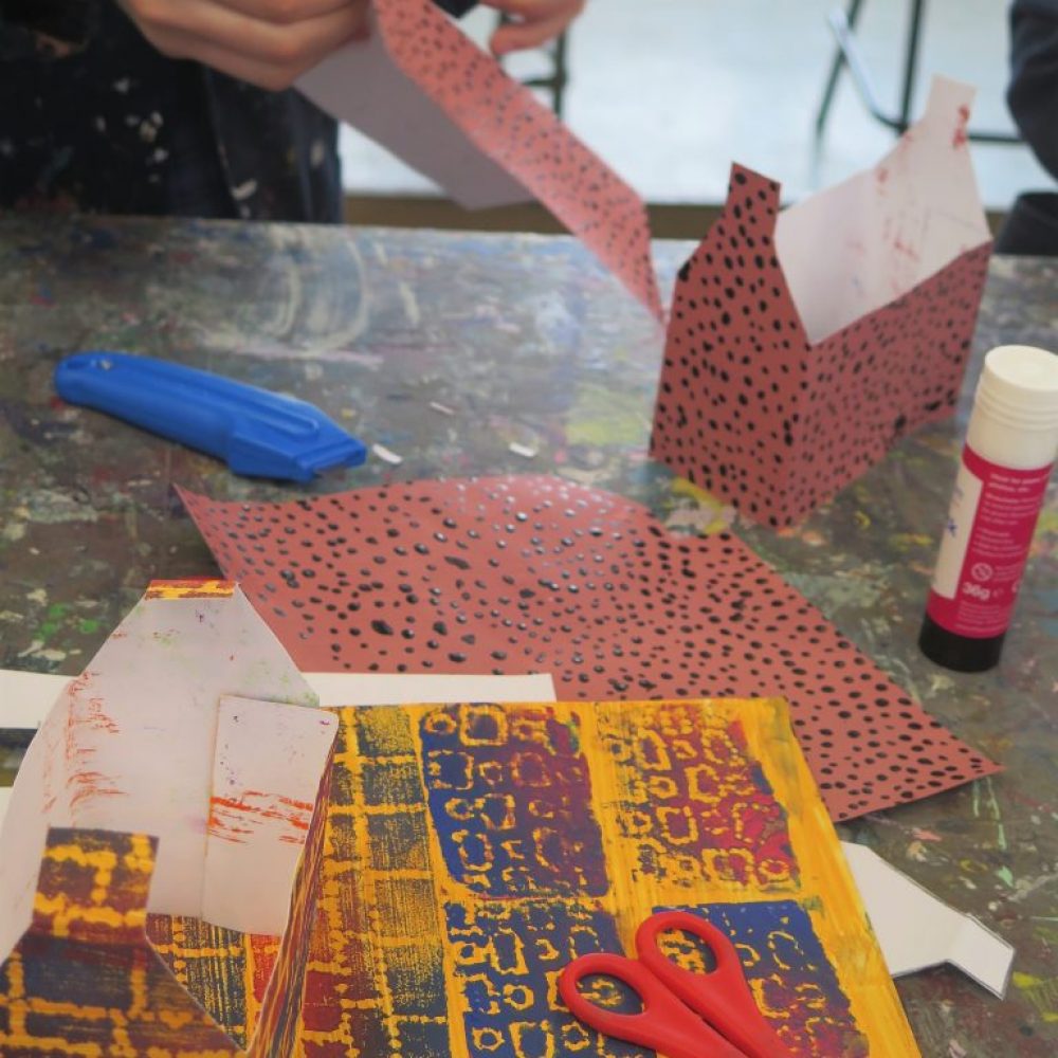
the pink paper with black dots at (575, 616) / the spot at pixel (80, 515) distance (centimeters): 18
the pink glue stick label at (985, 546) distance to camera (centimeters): 74
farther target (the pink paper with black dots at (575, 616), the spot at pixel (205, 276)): spot at pixel (205, 276)
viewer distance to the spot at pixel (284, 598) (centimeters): 75
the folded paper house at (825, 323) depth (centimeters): 88
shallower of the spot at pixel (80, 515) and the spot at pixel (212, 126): spot at pixel (80, 515)
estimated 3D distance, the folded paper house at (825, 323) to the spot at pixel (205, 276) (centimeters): 25
